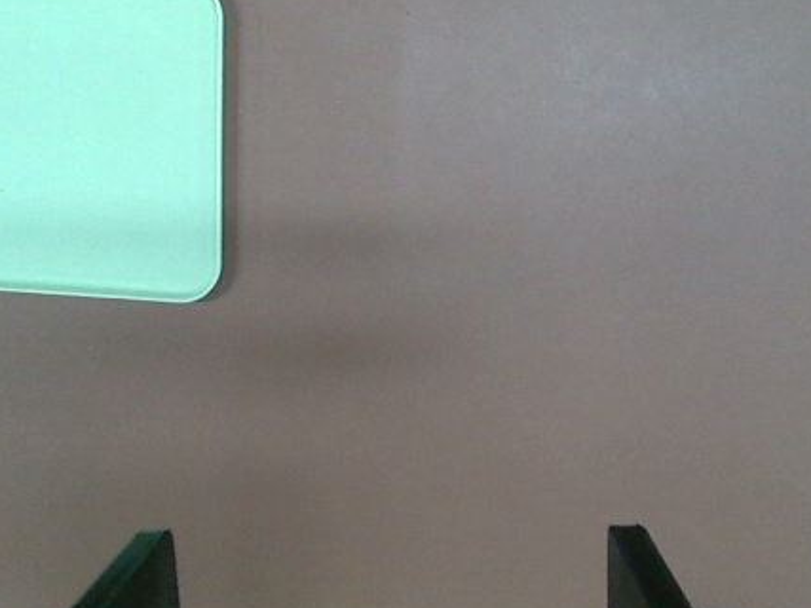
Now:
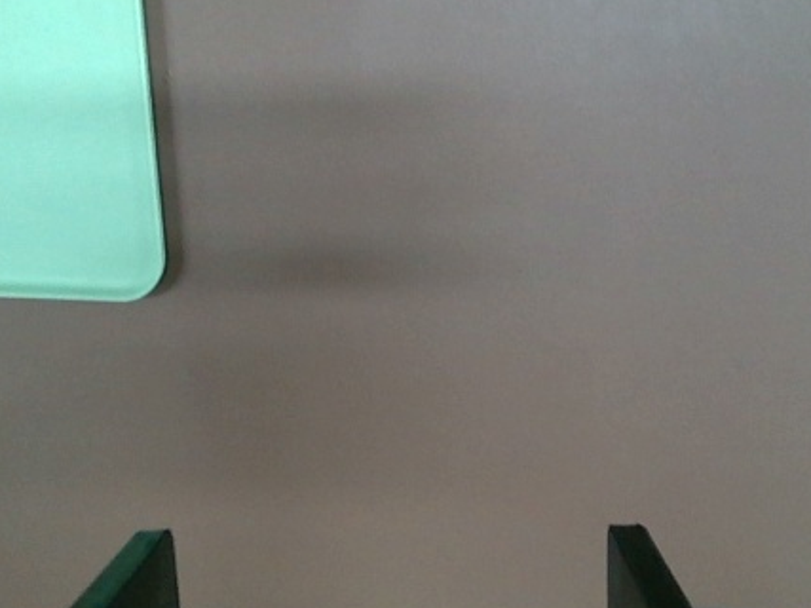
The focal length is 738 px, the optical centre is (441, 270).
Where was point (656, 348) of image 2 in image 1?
[641, 357]
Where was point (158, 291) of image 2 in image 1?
[209, 298]
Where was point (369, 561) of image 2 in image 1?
[381, 556]
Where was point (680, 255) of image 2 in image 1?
[661, 275]
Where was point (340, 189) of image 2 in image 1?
[376, 211]
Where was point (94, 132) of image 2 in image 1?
[171, 156]
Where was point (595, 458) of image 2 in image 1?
[588, 459]
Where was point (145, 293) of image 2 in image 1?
[196, 298]
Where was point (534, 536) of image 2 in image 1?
[533, 534]
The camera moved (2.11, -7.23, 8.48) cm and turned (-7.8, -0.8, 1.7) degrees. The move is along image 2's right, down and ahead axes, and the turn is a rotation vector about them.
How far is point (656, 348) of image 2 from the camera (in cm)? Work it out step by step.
Same point in image 1: (641, 357)
Lens distortion: small
Corrected for the turn = (641, 357) rotated by (7.8, 0.8, -1.7) degrees = (652, 250)
Shift in y = 250 - 348 = -98 px
Pixels from centre = 250 - 270 = -20 px
Depth = (focal length * move down - pixels from centre * move ahead) / shift = (738 * (-7.23) - (-20) * 8.48) / (-98) = (-5335.74 - (-169.6)) / (-98) = -5166.14 / (-98) = 52.7 cm
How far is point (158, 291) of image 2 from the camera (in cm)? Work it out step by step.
Same point in image 1: (209, 298)
Lens distortion: small
Corrected for the turn = (209, 298) rotated by (7.8, 0.8, -1.7) degrees = (219, 204)
Shift in y = 204 - 291 = -87 px
Pixels from centre = 204 - 270 = -66 px
Depth = (focal length * move down - pixels from centre * move ahead) / shift = (738 * (-7.23) - (-66) * 8.48) / (-87) = (-5335.74 - (-559.68)) / (-87) = -4776.06 / (-87) = 54.9 cm
